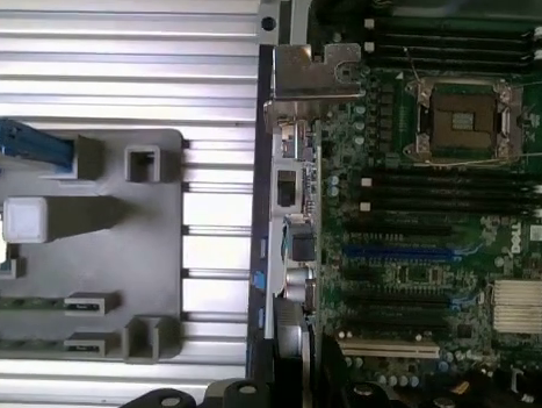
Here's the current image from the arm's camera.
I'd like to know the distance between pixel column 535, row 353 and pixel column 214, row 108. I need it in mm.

354 mm

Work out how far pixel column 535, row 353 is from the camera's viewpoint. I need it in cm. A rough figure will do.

40 cm

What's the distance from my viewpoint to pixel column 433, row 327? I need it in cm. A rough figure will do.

40 cm

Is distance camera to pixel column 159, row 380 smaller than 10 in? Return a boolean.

false

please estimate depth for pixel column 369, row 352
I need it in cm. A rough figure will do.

39 cm

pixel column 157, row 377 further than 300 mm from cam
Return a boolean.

true

